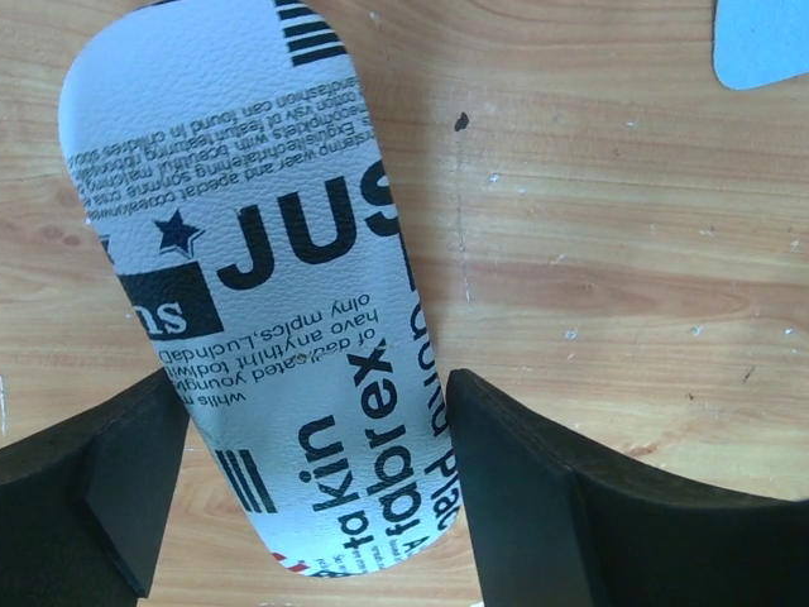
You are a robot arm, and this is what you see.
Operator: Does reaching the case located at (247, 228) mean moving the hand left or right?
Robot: left
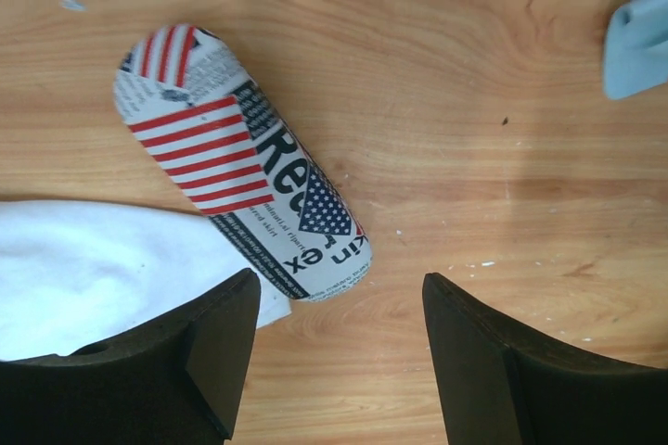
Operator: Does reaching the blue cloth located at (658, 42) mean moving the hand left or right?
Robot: right
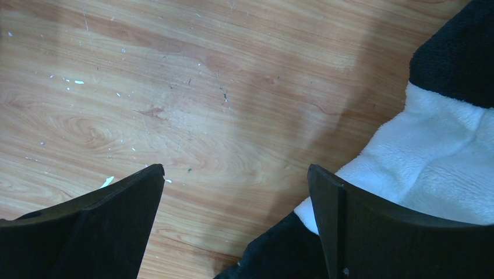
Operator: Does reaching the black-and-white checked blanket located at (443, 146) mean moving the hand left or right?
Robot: right
